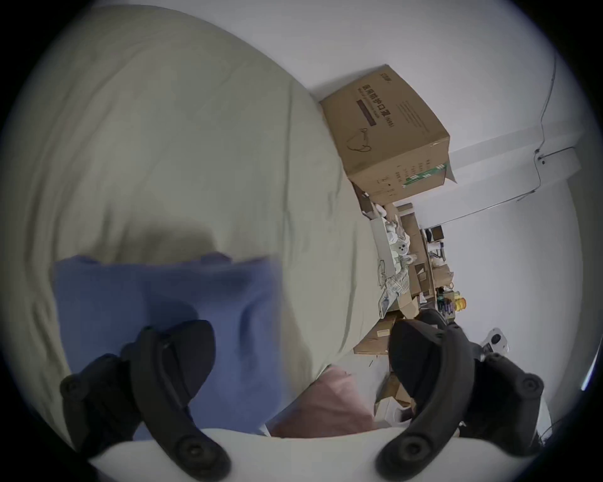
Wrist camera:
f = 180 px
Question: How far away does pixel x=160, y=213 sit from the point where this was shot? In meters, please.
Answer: 0.148 m.

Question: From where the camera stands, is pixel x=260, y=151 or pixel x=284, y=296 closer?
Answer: Pixel x=284, y=296.

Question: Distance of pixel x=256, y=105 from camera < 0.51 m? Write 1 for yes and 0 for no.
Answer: 1

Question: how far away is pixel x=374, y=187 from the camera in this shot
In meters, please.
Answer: 0.846 m.

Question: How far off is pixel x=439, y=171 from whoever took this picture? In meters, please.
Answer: 0.717 m.

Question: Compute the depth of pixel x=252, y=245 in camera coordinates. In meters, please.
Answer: 0.240 m.

